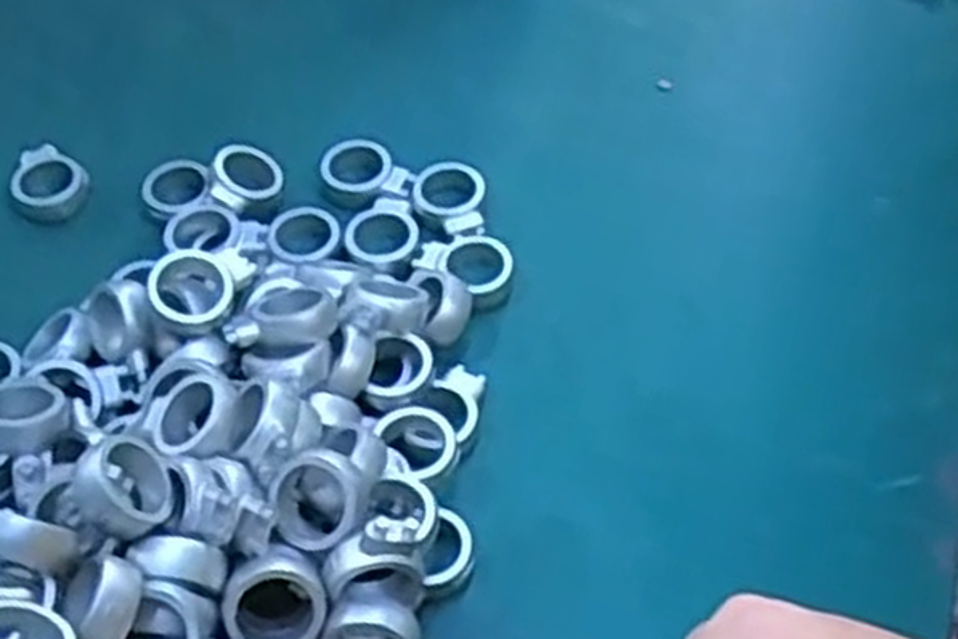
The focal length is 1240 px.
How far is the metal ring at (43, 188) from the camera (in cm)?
45.6
